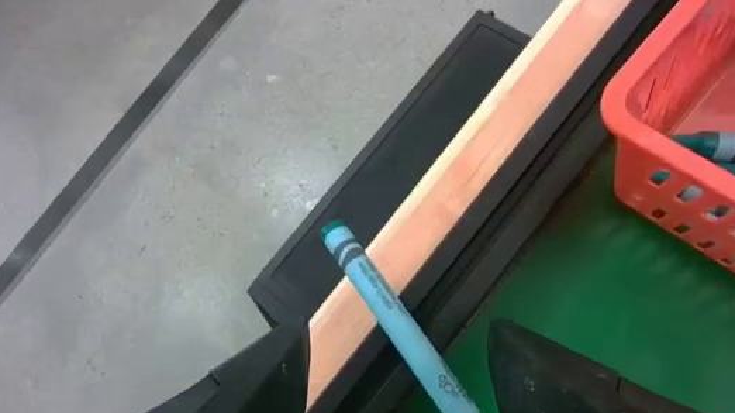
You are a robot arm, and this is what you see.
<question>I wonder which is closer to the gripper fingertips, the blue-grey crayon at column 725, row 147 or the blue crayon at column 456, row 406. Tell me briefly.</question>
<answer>Looks like the blue crayon.</answer>
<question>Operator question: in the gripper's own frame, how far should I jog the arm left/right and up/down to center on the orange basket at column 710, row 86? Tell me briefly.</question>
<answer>Move 0.097 m to the right and 0.057 m up.</answer>
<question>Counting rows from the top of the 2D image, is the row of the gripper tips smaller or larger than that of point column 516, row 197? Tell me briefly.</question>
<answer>The row number is larger for the gripper tips.</answer>
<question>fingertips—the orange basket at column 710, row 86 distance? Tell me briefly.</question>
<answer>It's 0.124 m.</answer>
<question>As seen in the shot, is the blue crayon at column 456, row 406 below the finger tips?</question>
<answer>Yes.</answer>
